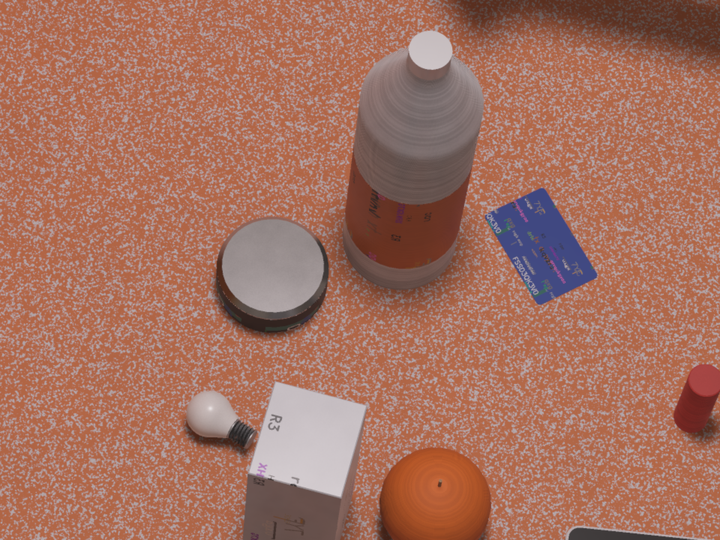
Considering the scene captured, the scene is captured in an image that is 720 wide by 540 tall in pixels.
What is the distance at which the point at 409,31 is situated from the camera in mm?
2580

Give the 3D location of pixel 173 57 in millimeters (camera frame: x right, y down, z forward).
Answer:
(-147, -168, 2558)

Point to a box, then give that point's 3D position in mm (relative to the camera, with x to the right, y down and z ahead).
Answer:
[303,466], at (-39, 135, 2231)

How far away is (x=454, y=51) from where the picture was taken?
8.449 ft

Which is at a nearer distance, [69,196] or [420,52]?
[420,52]

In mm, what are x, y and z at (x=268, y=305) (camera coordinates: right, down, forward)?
(-68, 27, 2439)

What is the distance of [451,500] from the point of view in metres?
2.343

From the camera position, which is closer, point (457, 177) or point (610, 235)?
point (457, 177)

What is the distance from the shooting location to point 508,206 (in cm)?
252.2

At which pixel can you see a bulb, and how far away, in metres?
(217,419), 2.405 metres

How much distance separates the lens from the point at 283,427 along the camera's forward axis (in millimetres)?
2242

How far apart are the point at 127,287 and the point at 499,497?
1.072 ft

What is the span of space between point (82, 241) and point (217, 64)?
18.6 centimetres

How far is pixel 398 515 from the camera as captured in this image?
2351mm

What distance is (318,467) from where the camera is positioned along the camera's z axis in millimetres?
2232

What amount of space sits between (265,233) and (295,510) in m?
0.277

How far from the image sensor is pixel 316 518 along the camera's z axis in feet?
7.457

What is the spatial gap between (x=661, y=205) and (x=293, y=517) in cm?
43.7
